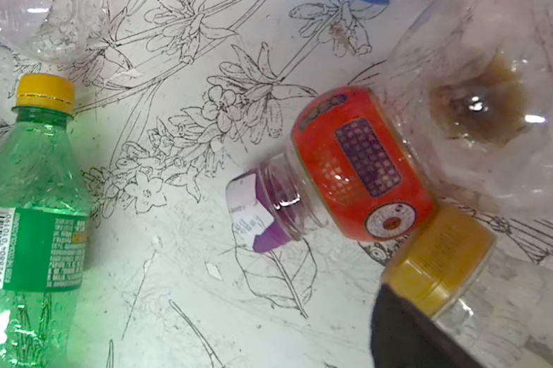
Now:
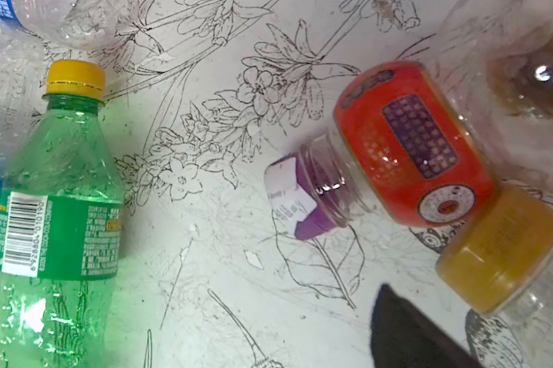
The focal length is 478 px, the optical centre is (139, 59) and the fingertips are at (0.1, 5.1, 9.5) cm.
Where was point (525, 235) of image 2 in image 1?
[458, 249]
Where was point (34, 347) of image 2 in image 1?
out of view
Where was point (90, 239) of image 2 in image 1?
[57, 250]
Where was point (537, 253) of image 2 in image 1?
[468, 265]
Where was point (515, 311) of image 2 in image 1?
[450, 319]
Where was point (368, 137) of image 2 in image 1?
[322, 157]
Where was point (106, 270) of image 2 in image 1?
[71, 281]
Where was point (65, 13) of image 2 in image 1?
[37, 27]
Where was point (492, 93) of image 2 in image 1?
[432, 119]
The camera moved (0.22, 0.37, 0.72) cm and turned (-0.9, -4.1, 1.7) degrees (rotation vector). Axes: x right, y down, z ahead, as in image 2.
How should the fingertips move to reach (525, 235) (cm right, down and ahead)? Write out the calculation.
Same point in image 1: (458, 249)
Lens distortion: small
Corrected for the turn = (458, 249) rotated by (0.9, 4.1, -1.7) degrees = (514, 240)
Disparity in x = 514 − 525 = -11 px
Pixels from centre = 514 − 139 = 375 px
Depth = (focal length × move right − pixels from centre × move ahead) / disparity = (478 × 0.22 − 375 × 0.72) / (-11) = (105.16 − 270) / (-11) = -164.84 / (-11) = 15.0 cm
Right of the camera ≈ 12.1 cm
Down from the camera ≈ 5.2 cm
Offset = (right, down, depth) − fingertips = (12.1, 5.2, 15.0) − (0.1, 5.1, 9.5) = (12.0, 0.1, 5.5) cm
Is that point where the fingertips would close? no
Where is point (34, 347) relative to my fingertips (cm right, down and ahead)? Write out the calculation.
Same point in image 1: out of view, so can't triangulate
Depth by eye ≈ 19.7 cm
Right of the camera ≈ -4.3 cm
Down from the camera ≈ 11.1 cm
Offset = (right, down, depth) − fingertips = (-4.3, 11.1, 19.7) − (0.1, 5.1, 9.5) = (-4.4, 6.0, 10.2) cm
Is that point where the fingertips would close? no
